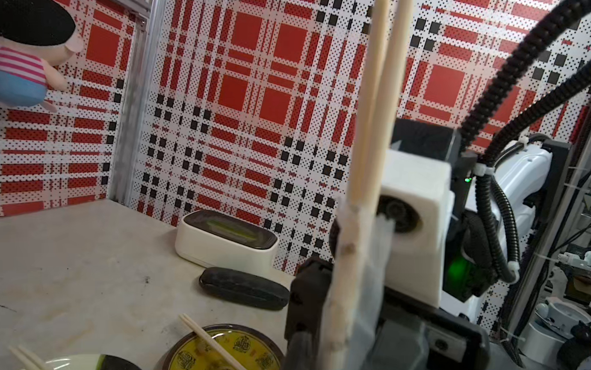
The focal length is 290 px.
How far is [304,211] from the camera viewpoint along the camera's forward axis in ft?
2.336

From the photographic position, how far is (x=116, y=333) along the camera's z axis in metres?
0.391

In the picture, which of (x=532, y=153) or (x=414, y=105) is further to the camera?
(x=414, y=105)

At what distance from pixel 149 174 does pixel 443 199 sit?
84.4cm

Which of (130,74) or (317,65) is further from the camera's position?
(130,74)

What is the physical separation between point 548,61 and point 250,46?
2.102ft

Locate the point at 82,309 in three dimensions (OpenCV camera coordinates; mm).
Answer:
(-282, 155, 414)

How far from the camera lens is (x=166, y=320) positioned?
1.419 ft

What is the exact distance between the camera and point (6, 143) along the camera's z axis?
1.934 ft

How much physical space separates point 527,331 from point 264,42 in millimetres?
840

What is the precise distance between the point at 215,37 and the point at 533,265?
86.6cm

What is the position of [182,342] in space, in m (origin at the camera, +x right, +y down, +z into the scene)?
(-0.140, 0.187, 0.381)

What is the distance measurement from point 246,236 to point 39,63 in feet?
1.398

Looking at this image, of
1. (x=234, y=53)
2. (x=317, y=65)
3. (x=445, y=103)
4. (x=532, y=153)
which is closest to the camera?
(x=532, y=153)

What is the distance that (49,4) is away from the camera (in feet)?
1.627

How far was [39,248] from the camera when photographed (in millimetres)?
513

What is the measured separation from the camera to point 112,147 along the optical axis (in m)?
0.781

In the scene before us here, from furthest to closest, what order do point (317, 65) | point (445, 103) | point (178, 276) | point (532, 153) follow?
point (317, 65), point (445, 103), point (178, 276), point (532, 153)

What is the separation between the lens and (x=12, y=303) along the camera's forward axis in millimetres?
397

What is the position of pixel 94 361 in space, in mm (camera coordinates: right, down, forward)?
(-213, 177, 331)

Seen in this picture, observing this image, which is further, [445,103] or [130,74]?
[130,74]

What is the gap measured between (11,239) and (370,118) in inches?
26.07

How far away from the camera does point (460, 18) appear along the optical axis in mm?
572
